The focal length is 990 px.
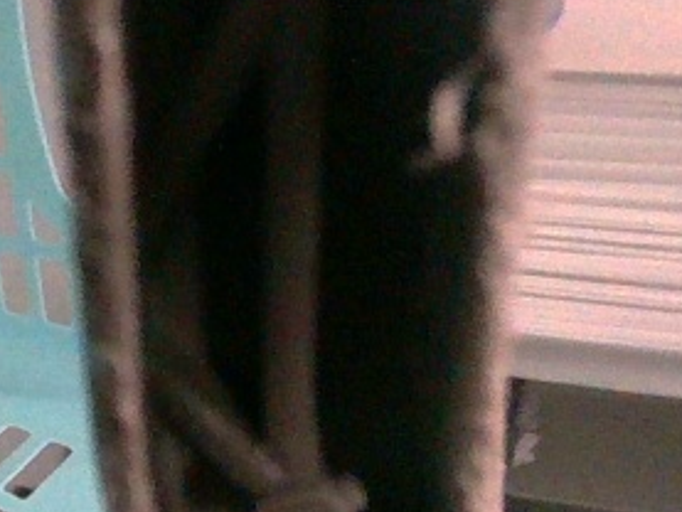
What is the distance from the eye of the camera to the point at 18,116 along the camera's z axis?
269 millimetres

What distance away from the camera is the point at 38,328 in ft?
0.985

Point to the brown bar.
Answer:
(289, 178)

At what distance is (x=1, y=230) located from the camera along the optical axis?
28.9cm

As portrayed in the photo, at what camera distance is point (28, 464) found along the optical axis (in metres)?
0.265
